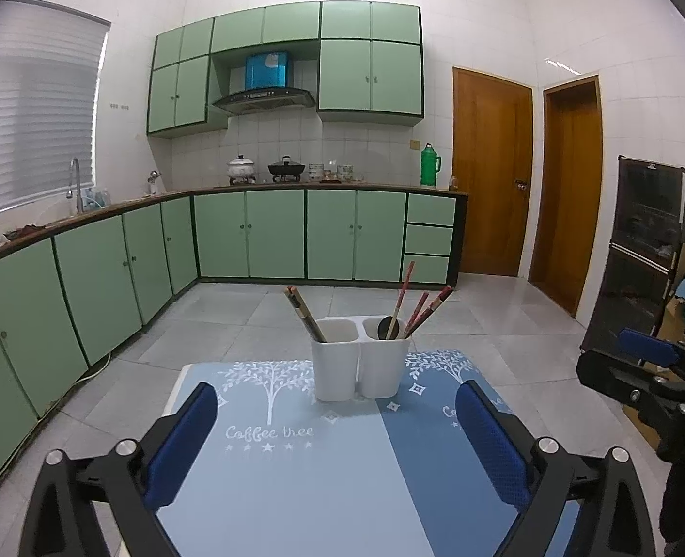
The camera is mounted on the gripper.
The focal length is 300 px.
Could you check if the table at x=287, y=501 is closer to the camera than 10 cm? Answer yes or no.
No
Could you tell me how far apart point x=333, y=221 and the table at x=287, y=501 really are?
I'd say 200.0 cm.
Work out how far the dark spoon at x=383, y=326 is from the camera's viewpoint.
Maybe 48.4 cm.
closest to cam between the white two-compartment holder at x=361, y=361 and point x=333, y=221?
It's the white two-compartment holder at x=361, y=361.
